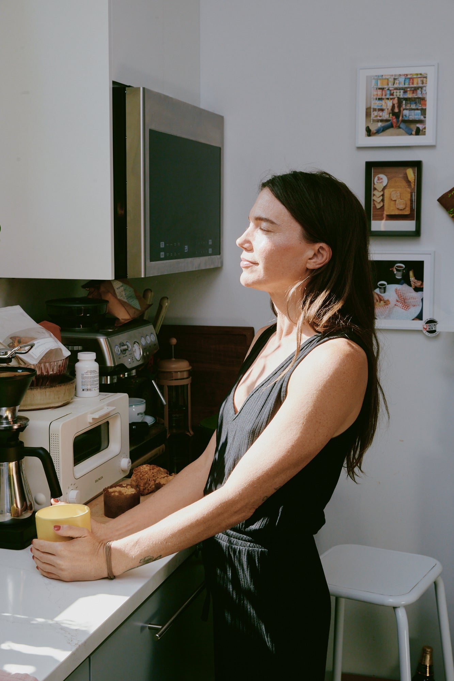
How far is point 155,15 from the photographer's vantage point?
188 cm

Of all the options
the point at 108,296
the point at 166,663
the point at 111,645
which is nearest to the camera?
the point at 111,645

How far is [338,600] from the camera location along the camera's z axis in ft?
5.92

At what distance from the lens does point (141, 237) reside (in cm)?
172

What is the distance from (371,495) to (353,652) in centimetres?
61

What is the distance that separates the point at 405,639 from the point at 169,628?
64cm

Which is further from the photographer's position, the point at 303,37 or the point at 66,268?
the point at 303,37

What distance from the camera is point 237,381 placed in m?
1.42

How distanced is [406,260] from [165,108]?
0.97 metres

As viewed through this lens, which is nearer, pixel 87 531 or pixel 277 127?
pixel 87 531

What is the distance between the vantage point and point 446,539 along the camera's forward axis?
2.26 meters

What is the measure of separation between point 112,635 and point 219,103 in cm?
185

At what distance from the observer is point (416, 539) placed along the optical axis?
89.8 inches

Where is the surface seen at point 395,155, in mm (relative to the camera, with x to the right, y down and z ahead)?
(580, -636, 2172)

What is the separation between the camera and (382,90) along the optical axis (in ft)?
7.01

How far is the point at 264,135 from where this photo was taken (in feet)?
7.48

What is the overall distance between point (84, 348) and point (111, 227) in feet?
1.19

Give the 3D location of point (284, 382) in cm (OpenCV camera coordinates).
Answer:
(11, 8, 119)

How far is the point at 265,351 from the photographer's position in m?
1.42

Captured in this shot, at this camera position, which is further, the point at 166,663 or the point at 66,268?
the point at 66,268

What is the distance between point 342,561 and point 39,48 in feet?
5.38

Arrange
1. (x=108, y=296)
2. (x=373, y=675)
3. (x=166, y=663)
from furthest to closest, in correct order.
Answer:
1. (x=373, y=675)
2. (x=108, y=296)
3. (x=166, y=663)

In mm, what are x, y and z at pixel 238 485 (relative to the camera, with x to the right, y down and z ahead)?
(20, 250, 1092)
